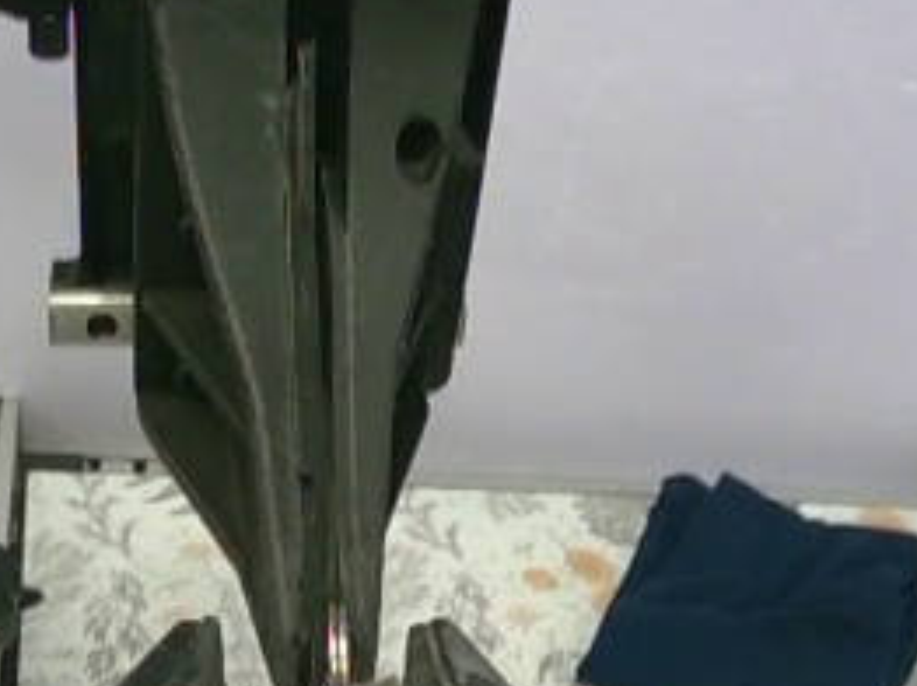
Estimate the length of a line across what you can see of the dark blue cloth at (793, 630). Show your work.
Real span ≈ 17.0 cm
Opposite edges: (635, 560), (907, 681)
Span in pixels = √((907 − 635)² + (681 − 560)²) = 298 px
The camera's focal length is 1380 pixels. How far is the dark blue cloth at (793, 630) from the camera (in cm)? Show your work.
Depth = focal length × real span ÷ span in pixels = 1380 × 17.0 ÷ 298 = 78.7 cm
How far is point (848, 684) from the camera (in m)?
0.760
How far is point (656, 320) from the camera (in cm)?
92.9
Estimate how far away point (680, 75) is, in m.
0.822
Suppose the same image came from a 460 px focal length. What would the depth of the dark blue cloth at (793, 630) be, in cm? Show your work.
Depth = focal length × real span ÷ span in pixels = 460 × 17.0 ÷ 298 = 26.2 cm
